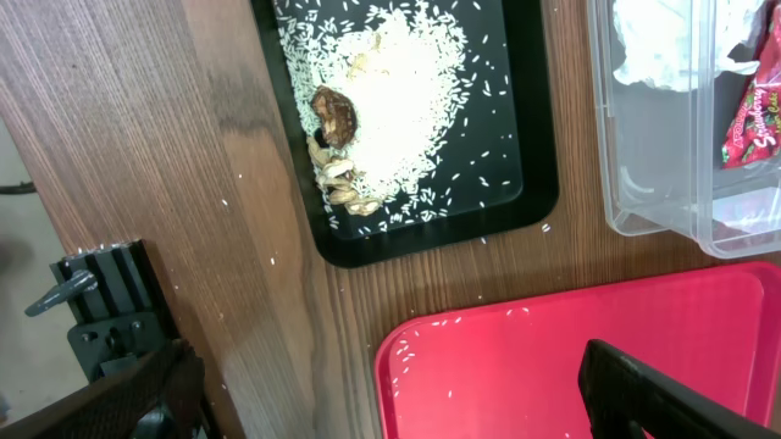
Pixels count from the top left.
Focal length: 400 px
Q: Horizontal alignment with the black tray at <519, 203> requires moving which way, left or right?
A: Right.
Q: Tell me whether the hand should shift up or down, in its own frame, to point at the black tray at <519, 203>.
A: Down.
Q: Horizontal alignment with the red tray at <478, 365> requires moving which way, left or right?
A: Right.
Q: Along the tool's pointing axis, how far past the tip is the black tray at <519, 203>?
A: Approx. 241 mm.
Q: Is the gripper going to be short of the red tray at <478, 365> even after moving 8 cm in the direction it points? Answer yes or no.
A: Yes.
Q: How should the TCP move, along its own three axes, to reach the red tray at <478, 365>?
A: Right 84 mm; down 219 mm; forward 209 mm.
